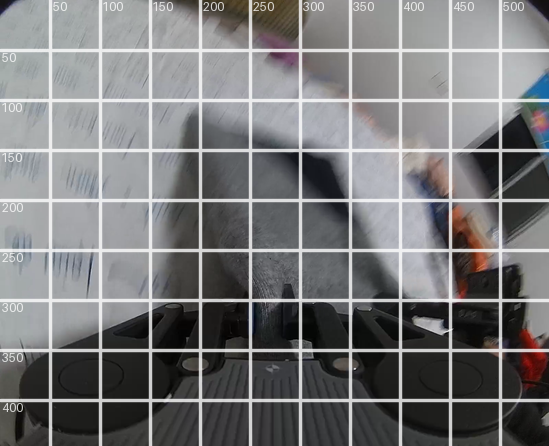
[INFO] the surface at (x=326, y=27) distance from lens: 1.645 m
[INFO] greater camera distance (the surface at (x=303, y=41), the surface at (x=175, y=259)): the surface at (x=303, y=41)
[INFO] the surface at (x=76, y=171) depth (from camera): 0.145 m
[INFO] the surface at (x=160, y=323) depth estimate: 0.079 m
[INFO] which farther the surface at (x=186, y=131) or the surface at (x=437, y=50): the surface at (x=437, y=50)
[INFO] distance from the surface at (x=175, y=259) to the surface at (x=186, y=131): 0.148 m
